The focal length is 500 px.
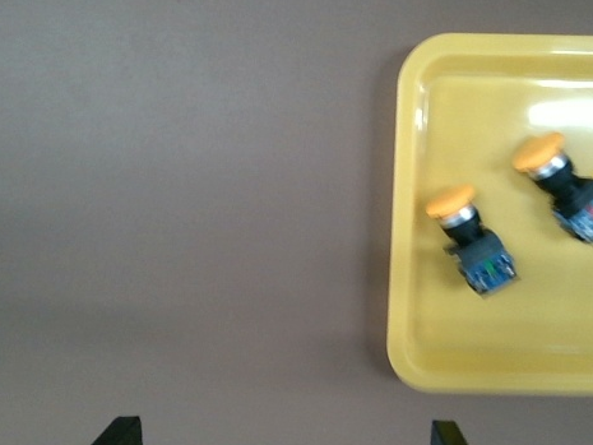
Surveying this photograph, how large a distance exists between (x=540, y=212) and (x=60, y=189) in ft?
1.24

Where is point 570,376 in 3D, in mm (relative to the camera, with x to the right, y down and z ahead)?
(219, 123, 374)

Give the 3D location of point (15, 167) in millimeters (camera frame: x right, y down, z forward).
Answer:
(-219, -42, 399)

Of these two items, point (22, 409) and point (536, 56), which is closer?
point (536, 56)

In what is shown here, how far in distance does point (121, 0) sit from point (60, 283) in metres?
0.23

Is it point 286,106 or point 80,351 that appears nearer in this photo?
point 286,106

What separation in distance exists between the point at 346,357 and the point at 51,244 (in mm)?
256

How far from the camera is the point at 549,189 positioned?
14.06 inches

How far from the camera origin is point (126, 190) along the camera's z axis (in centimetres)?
39.7

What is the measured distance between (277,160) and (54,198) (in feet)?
0.59

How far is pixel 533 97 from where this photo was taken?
1.213 ft

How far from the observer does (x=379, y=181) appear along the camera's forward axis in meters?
0.38

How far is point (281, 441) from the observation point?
416 mm

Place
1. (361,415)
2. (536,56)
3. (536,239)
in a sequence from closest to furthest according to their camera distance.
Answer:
(536,56) < (536,239) < (361,415)

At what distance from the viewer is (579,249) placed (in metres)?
0.38

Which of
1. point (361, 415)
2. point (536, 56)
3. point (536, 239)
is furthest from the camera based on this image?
point (361, 415)

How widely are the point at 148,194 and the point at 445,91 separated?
0.796 feet

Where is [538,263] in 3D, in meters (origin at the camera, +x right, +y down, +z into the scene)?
(0.195, 0.033, 0.385)

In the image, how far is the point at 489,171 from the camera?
0.38 metres

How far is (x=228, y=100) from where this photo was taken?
1.256ft

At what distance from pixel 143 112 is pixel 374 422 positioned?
31.4 centimetres

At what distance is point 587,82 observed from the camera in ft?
1.20

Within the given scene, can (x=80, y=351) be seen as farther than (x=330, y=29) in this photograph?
Yes
